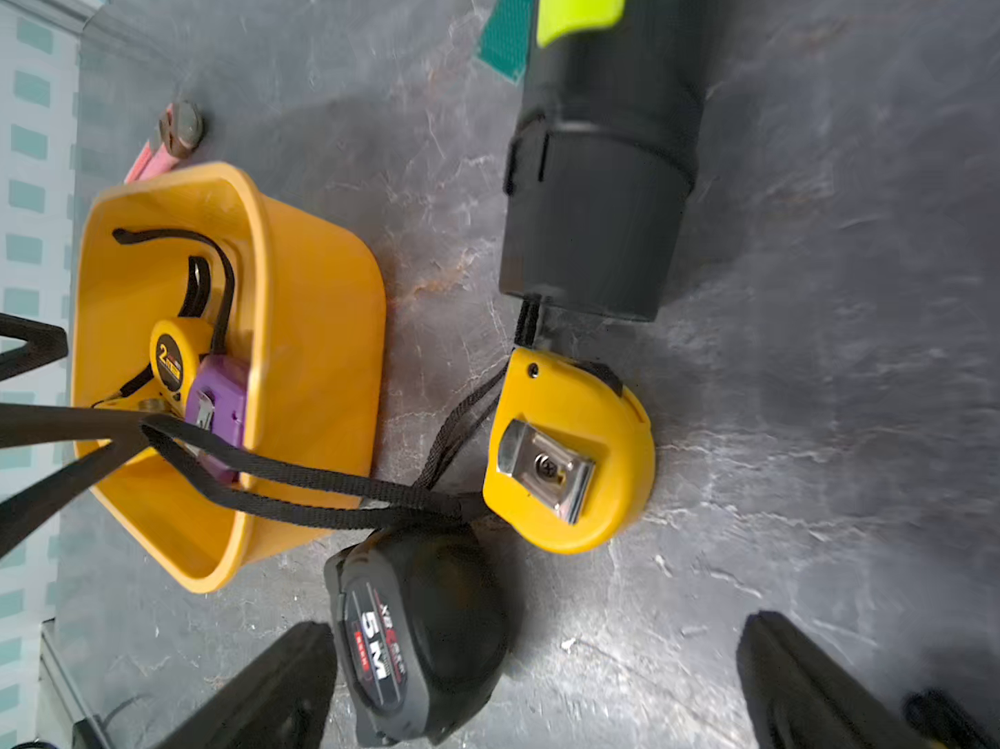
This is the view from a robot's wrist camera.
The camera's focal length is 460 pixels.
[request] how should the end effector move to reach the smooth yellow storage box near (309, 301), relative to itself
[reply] The fingertips need to go 9.0 centimetres left, 3.7 centimetres up and 11.4 centimetres forward.
